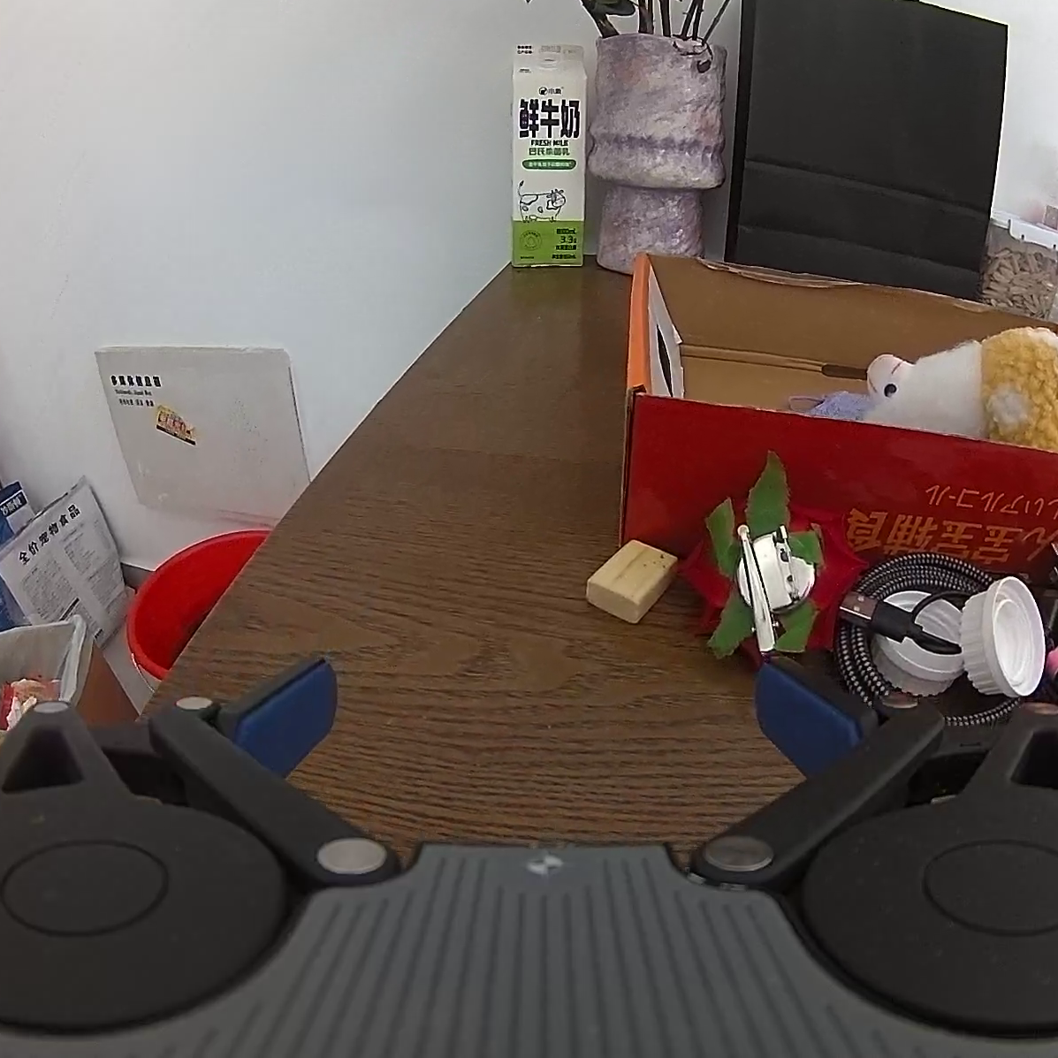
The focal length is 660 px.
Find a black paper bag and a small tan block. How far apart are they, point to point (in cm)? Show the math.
Black paper bag: pixel (862, 131), depth ≈ 49.5 cm
Small tan block: pixel (631, 577), depth ≈ 24.0 cm
Difference in the image plane ≈ 45.5 cm
Depth difference = 49.5 - 24.0 = 25.5 cm
Straight-line distance = √(difference in the image plane² + depth difference²) = √(45.5² + 25.5²) = 52.2 cm
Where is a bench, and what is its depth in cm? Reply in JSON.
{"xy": [410, 528], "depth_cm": 28.5}
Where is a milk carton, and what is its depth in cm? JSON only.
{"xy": [548, 166], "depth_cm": 59.1}
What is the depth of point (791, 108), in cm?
50.1
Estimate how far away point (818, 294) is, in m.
0.406
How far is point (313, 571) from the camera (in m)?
0.259
